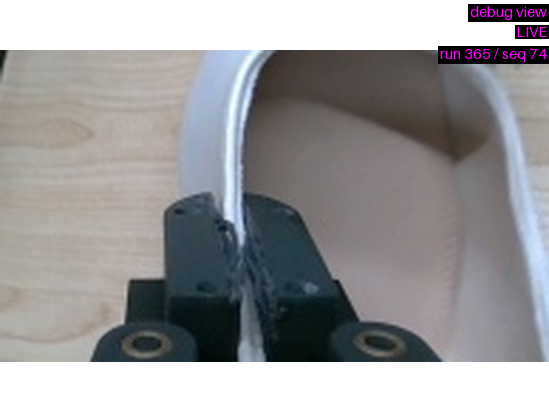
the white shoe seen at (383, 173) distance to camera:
7 inches
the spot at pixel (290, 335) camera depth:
3 inches
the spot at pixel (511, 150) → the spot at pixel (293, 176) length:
2 inches
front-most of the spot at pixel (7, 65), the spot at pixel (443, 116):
the spot at pixel (443, 116)
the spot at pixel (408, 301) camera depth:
6 inches
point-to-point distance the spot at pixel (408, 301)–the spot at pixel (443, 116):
2 inches
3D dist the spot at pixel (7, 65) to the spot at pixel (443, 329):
7 inches
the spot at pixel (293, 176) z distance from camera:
7 inches
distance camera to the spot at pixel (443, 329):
6 inches
